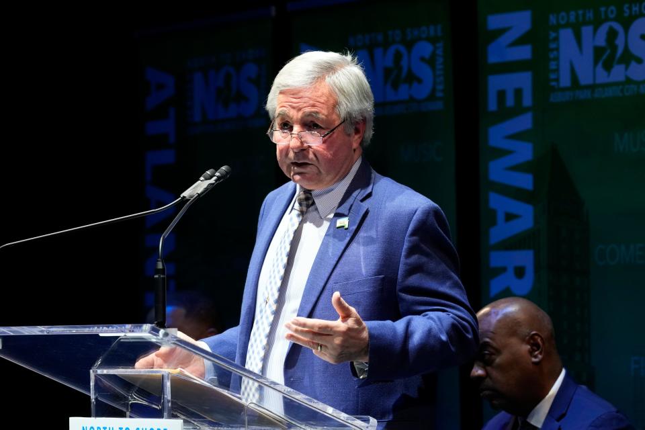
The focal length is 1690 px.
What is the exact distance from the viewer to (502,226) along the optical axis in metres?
9.09

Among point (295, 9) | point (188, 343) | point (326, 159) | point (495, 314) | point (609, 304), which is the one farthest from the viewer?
point (295, 9)

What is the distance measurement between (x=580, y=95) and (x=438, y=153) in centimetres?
103

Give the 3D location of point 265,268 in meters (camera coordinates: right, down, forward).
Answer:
(-0.16, 0.16, 4.91)

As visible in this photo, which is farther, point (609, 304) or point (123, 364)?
point (609, 304)

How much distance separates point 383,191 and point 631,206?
4031mm

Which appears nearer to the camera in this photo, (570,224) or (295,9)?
(570,224)

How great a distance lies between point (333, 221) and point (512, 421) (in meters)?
2.72

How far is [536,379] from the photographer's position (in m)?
6.86

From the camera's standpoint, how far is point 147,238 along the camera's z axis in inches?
445

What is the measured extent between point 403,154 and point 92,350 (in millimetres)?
6230

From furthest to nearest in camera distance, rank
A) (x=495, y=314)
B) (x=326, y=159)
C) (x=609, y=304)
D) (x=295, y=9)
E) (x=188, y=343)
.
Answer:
(x=295, y=9), (x=609, y=304), (x=495, y=314), (x=326, y=159), (x=188, y=343)

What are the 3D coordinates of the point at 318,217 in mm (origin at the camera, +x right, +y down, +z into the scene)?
(-11, 7, 4852)

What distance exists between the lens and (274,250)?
4.94 m

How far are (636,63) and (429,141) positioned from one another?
57.2 inches

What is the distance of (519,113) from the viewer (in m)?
9.09

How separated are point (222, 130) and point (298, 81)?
246 inches

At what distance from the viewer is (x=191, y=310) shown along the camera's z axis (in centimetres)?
967

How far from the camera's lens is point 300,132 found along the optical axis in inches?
184

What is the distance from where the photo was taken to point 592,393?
6738 mm

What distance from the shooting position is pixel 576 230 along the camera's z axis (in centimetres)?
873

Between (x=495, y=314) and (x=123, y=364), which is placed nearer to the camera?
(x=123, y=364)

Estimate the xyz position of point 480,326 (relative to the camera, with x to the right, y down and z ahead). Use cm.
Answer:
(66, 47, 708)
